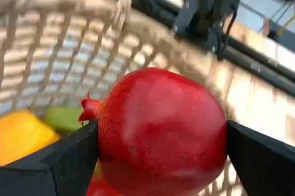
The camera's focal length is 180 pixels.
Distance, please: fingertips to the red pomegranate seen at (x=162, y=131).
25 mm
